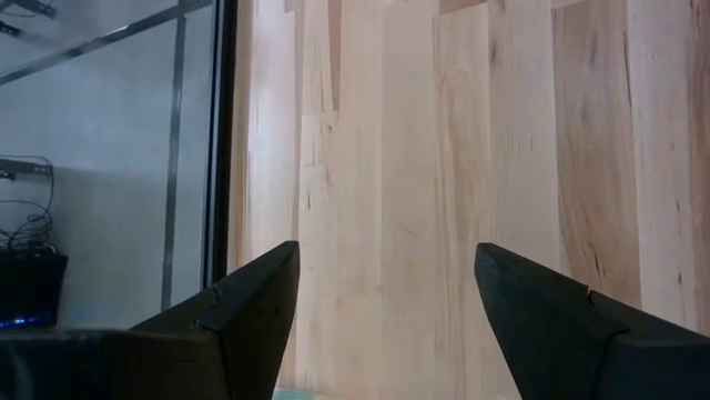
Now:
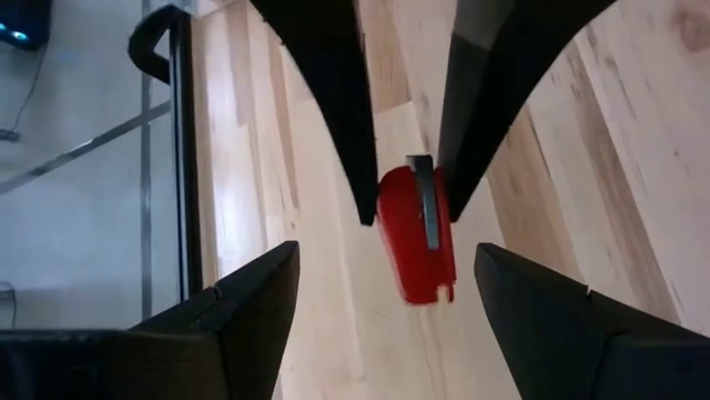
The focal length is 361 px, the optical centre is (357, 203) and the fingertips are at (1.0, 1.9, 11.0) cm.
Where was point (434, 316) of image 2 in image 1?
[464, 242]
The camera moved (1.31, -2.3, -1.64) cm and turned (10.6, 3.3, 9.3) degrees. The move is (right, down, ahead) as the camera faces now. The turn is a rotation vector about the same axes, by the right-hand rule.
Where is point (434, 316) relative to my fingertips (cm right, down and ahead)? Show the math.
Match in image 1: (464, 242)
Lens distortion: small
Corrected for the turn = (464, 242) rotated by (-10.6, -3.3, -9.3) degrees = (455, 293)
Shift in y = 293 - 316 = -23 px
Pixels from centre = 293 - 203 = 90 px
Depth = (focal length · move down - pixels from centre · move ahead) / shift = (361 · (-2.3) - 90 · (-1.64)) / (-23) = (-830.3 - (-147.6)) / (-23) = -682.7 / (-23) = 29.7 cm
Right of the camera = (x - centre x) · depth / focal length = (434 - 357) · 29.7 / 361 = 6.3 cm
Down from the camera = (y - centre y) · depth / focal length = (316 - 203) · 29.7 / 361 = 9.3 cm
From the fingertips = (right, down, depth) - fingertips = (6.3, 9.3, 29.7) - (1.0, 1.9, 11.0) = (5.3, 7.4, 18.7) cm
Between the fingers? no
